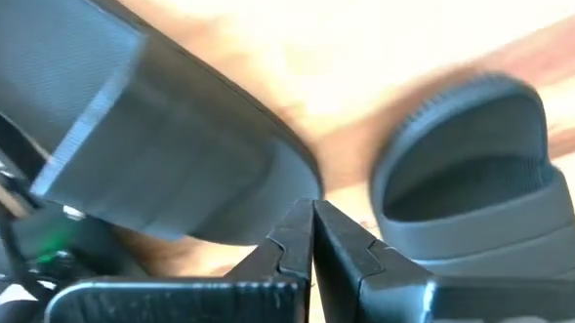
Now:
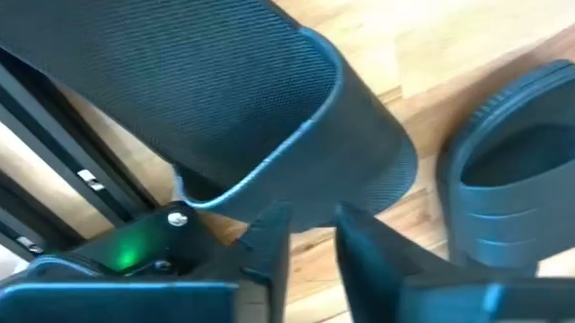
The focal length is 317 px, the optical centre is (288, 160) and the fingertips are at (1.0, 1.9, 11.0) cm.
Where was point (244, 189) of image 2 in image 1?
[65, 170]
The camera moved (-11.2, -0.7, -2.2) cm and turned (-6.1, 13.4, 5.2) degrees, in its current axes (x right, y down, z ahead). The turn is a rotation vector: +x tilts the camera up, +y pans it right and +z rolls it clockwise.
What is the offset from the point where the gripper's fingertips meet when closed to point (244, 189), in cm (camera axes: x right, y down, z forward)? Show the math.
Match in image 1: (65, 170)
Lens distortion: small
With the camera's turn undone = (65, 170) rotated by (6.1, -13.4, -5.2) degrees = (-69, 163)
Parallax in x = -69 - 244 = -313 px
Pixels from centre = -69 - 288 = -357 px
Depth = (focal length × move right - pixels from centre × move ahead) / parallax = (317 × (-11.2) - (-357) × (-2.2)) / (-313) = (-3550.4 - 785.4) / (-313) = -4335.8 / (-313) = 13.9 cm
Right of the camera = (x - centre x) × depth / focal length = (244 - 288) × 13.9 / 317 = -1.9 cm
Down from the camera = (y - centre y) × depth / focal length = (189 - 160) × 13.9 / 317 = 1.3 cm
Offset = (right, down, depth) - fingertips = (-1.9, 1.3, 13.9) - (1.0, 1.9, 11.0) = (-2.9, -0.6, 2.9) cm
Would closing now pinch that exact spot? no
